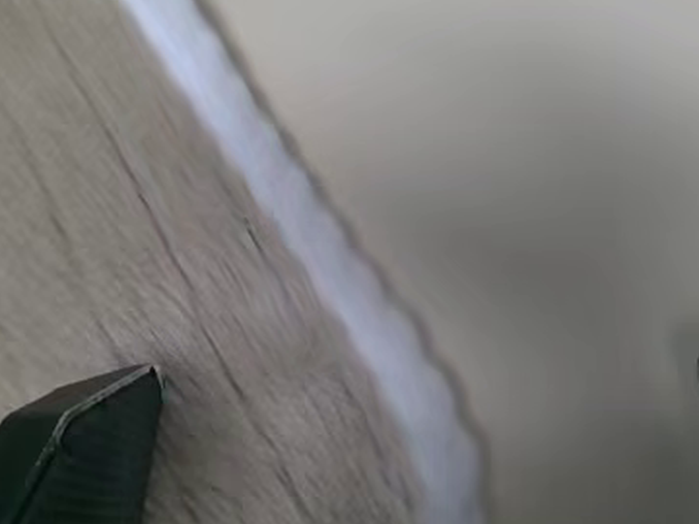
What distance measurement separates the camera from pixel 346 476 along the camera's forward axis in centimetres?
9.2

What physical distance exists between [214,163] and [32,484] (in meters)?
0.061

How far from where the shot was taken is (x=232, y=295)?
104 mm

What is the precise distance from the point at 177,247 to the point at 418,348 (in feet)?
0.119

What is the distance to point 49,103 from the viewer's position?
0.399 feet

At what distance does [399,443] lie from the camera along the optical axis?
0.094m

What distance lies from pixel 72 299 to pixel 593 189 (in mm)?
74

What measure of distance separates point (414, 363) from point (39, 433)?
4.8 centimetres

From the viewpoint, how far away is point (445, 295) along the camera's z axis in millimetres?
103

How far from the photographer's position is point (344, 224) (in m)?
0.111

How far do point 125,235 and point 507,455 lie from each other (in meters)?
0.060

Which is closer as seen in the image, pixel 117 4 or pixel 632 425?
pixel 632 425

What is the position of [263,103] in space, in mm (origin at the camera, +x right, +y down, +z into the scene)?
(-13, -24, 120)

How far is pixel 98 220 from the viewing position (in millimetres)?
110

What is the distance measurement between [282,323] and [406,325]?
1.7cm

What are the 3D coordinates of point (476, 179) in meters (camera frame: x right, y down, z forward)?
(0.018, -0.012, 0.110)

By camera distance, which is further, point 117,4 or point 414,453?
point 117,4

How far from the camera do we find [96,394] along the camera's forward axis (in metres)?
0.078

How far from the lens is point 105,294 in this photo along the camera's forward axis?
0.104 m

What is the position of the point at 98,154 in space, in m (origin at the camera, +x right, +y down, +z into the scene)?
(-0.037, -0.016, 0.116)
